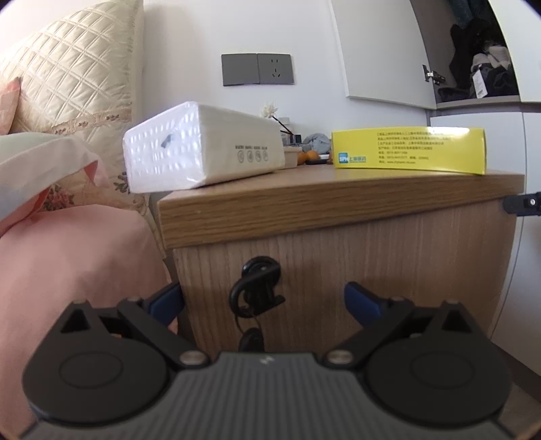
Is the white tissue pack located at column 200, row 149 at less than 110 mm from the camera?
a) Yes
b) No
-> b
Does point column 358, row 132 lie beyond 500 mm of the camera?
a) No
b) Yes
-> a
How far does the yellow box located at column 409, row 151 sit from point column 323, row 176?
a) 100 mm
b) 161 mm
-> a
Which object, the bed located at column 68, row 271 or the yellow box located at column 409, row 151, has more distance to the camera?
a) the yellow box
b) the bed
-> a
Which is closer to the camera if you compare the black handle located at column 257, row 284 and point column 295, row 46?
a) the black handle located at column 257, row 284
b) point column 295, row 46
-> a
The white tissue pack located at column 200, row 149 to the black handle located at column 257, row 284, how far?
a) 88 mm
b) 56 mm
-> a
